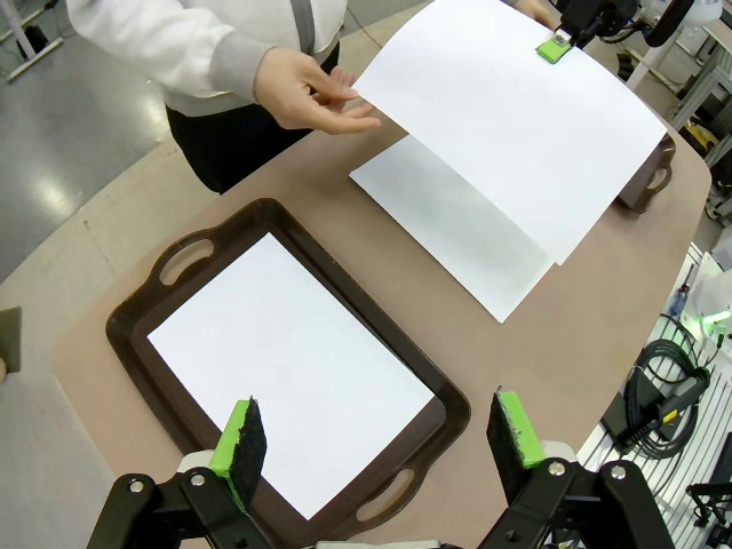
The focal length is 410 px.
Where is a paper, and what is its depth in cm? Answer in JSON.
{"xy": [263, 332], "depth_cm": 48.9}
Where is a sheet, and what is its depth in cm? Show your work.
Position in the image: (455, 223)
Opposite edges: (384, 152), (528, 293)
Size in the image = √((528 - 384)² + (293 - 152)²) = 202 px
True size ≈ 29.5 cm
Depth = focal length × true size / size in the image = 410 × 29.5 / 202 = 59.9 cm
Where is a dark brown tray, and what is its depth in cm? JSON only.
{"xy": [443, 418], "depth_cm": 46.5}
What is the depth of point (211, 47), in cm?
39.1
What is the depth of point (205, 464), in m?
0.103
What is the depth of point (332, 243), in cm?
54.5
